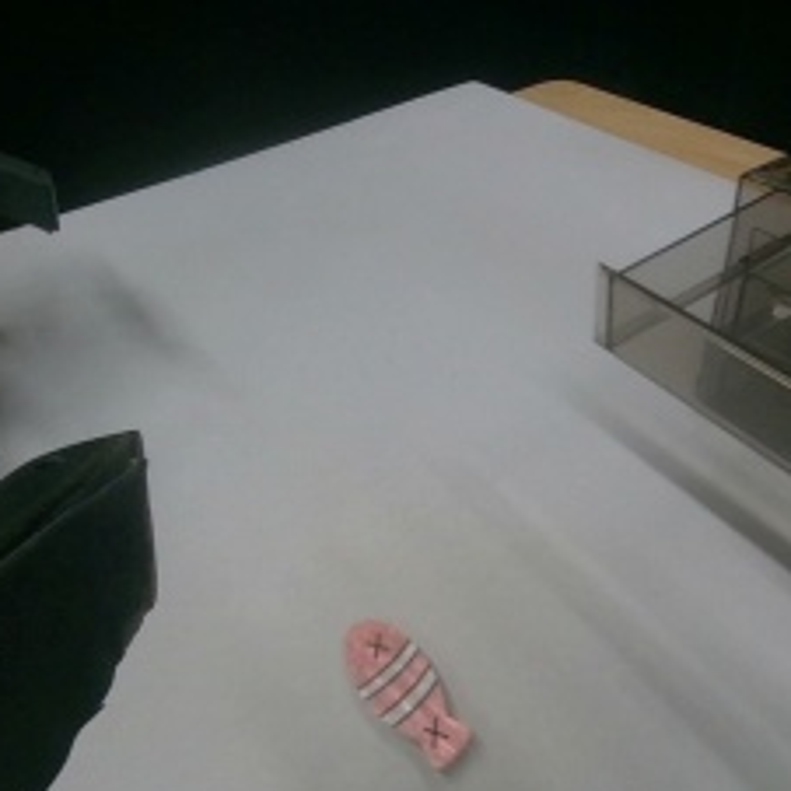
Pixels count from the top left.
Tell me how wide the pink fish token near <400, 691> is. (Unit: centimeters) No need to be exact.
2 centimeters
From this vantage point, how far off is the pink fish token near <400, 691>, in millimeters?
237 millimeters
